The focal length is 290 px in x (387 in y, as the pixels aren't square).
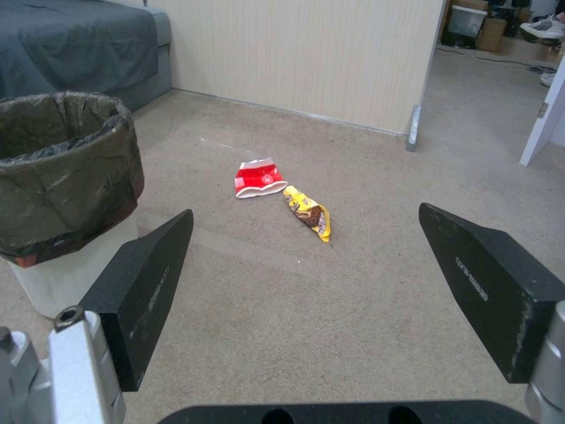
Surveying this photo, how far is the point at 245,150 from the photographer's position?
1.114 m

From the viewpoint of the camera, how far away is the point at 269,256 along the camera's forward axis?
72.5cm

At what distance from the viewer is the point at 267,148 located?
1.136 meters

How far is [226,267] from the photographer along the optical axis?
26.93 inches

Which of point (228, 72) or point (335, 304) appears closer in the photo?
point (335, 304)

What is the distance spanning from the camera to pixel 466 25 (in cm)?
335.2

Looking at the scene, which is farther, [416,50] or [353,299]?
[416,50]

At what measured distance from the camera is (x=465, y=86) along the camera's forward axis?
2102 millimetres

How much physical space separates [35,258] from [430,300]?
2.491 ft

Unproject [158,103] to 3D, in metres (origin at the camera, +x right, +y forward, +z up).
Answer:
(-0.611, 1.402, 0.400)

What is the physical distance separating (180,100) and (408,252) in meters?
1.205

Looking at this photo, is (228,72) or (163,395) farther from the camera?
(228,72)

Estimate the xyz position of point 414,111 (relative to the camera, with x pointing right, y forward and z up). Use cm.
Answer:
(58.8, 128.2, 34.3)

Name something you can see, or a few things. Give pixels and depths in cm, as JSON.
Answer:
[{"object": "bin", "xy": [61, 188], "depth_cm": 42.2}]

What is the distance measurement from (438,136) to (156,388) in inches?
54.84

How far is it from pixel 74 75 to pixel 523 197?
5.286ft

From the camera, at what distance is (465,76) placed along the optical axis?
232.0cm

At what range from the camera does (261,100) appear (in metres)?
1.480
